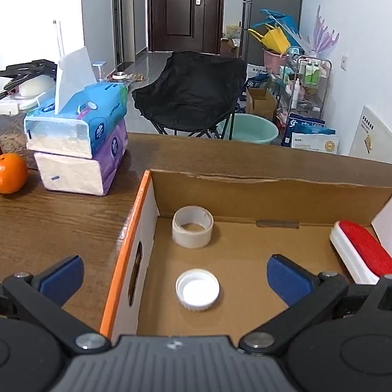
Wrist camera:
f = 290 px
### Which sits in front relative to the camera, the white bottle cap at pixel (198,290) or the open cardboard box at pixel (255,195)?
Pretty sure it's the white bottle cap.

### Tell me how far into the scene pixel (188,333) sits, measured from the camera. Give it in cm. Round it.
The camera is 24 centimeters from pixel (188,333).

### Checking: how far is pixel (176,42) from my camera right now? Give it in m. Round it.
I'd say 4.15 meters.

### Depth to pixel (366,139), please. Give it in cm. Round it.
Its depth is about 122 centimeters.

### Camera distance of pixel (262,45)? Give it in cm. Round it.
Pixel (262,45) sits about 245 centimeters away.

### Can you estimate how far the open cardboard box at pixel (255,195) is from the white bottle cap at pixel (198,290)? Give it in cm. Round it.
Approximately 13 centimeters.

